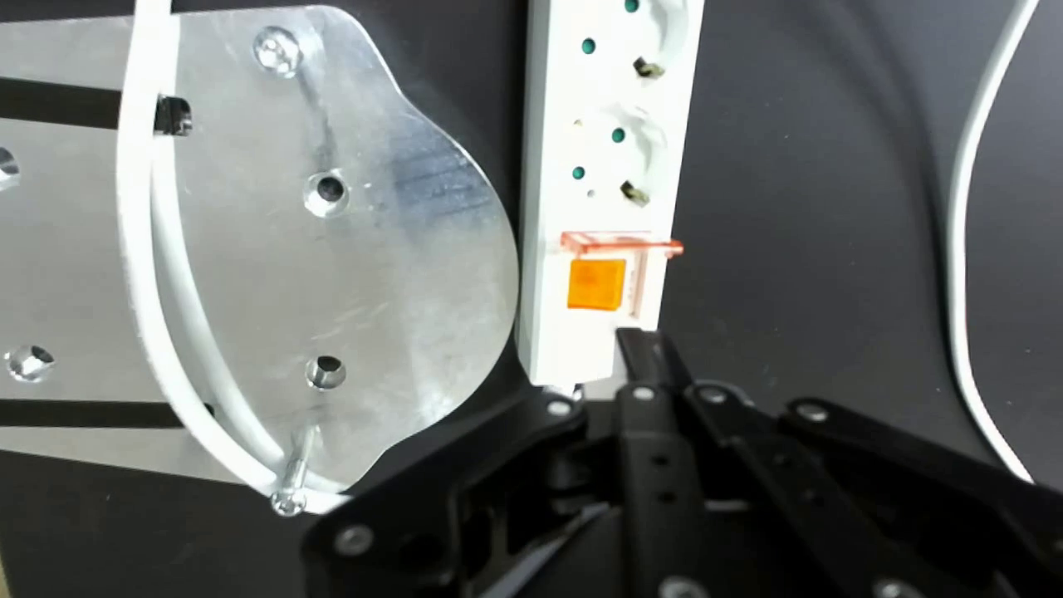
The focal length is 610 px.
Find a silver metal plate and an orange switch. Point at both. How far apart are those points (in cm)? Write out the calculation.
Silver metal plate: pixel (374, 285), depth ~ 23.0 cm
Orange switch: pixel (595, 275), depth ~ 22.2 cm
Difference in the image plane ~ 8.3 cm
Depth difference = 23.0 - 22.2 = 0.8 cm
Straight-line distance = sqrt(difference in the image plane**2 + depth difference**2) = sqrt(8.3**2 + 0.8**2) = 8.3 cm
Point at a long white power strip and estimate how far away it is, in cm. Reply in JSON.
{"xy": [610, 46], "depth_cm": 19.8}
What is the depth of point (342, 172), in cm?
21.2
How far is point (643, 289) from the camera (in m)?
0.225
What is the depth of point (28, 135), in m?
0.189
